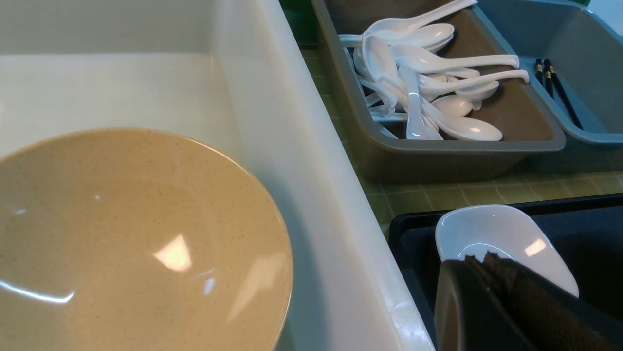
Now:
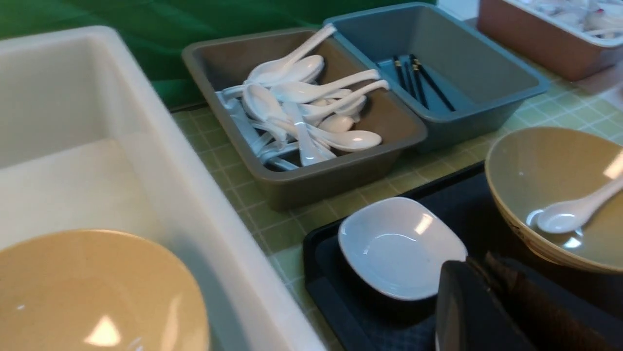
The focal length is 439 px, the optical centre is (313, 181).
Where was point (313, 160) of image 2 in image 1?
[419, 137]
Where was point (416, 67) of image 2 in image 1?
[550, 75]
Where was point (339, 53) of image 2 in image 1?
[475, 28]
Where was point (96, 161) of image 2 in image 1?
[191, 73]
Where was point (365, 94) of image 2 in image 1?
[498, 81]
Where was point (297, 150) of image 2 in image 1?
[402, 122]
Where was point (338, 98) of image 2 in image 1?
[461, 78]
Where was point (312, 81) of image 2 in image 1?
[436, 51]
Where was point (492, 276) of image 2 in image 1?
on the gripper
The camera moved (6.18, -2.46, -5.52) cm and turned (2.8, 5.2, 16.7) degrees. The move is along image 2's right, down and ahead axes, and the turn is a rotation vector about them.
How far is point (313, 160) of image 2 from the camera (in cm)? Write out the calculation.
Match in image 1: (419, 137)
Lens distortion: small
With the camera's turn undone = (419, 137) rotated by (-2.8, -5.2, -16.7) degrees = (364, 137)
Shift in x = 364 - 313 = 51 px
Pixels from centre = 364 - 313 = 51 px
Depth = (focal length * move right - pixels from centre * move ahead) / shift = (439 * 6.18 - 51 * (-5.52)) / 51 = (2713.02 - (-281.52)) / 51 = 2994.54 / 51 = 58.7 cm
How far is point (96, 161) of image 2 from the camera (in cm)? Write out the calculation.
Match in image 1: (191, 73)
Lens distortion: small
With the camera's turn undone = (191, 73) rotated by (-2.8, -5.2, -16.7) degrees = (125, 138)
Shift in x = 125 - 96 = 29 px
Pixels from centre = 125 - 313 = -188 px
Depth = (focal length * move right - pixels from centre * move ahead) / shift = (439 * 6.18 - (-188) * (-5.52)) / 29 = (2713.02 - 1037.76) / 29 = 1675.26 / 29 = 57.8 cm
